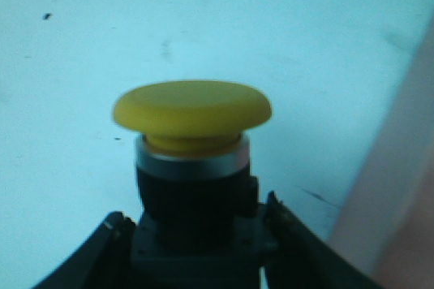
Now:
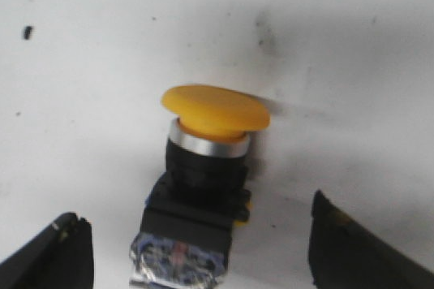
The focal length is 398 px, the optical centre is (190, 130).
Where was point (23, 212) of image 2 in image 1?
[12, 113]
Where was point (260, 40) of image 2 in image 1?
[162, 52]
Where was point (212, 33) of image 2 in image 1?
[140, 42]
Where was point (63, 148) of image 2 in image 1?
[46, 83]
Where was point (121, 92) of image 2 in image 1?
[86, 60]
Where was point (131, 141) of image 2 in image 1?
[84, 88]
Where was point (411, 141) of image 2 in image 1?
hidden
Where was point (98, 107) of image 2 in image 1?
[72, 65]
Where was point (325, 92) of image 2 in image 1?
hidden
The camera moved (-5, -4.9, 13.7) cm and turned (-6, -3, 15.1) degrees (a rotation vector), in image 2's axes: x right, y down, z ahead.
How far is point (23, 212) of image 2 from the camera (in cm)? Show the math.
In image 1: (12, 113)
Lens distortion: small
Without the rotation = (12, 113) rotated by (6, 3, -15.1) degrees = (32, 116)
Shift in y = 116 - 212 = -96 px
Pixels from centre = 116 - 130 = -14 px
Depth = (focal length * move down - pixels from centre * move ahead) / shift = (398 * (-4.9) - (-14) * 13.7) / (-96) = (-1950.2 - (-191.8)) / (-96) = -1758.4 / (-96) = 18.3 cm
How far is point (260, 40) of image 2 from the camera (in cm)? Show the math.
In image 1: (162, 52)
Lens distortion: small
Without the rotation = (162, 52) rotated by (6, 3, -15.1) degrees = (157, 16)
Shift in x = 157 - 260 = -103 px
Pixels from centre = 157 - 190 = -33 px
Depth = (focal length * move right - pixels from centre * move ahead) / shift = (398 * (-5) - (-33) * 13.7) / (-103) = (-1990 - (-452.1)) / (-103) = -1537.9 / (-103) = 14.9 cm
